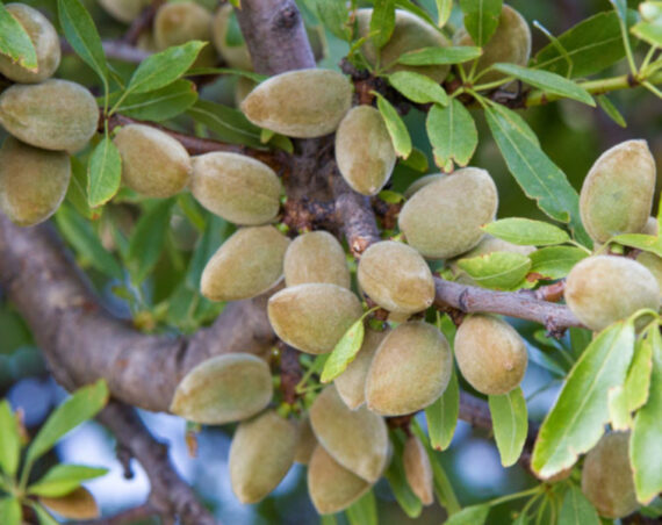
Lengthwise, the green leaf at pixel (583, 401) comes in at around 50 millimetres.
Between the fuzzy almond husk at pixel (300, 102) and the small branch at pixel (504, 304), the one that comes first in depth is the small branch.
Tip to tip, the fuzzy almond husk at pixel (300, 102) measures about 40 millimetres.
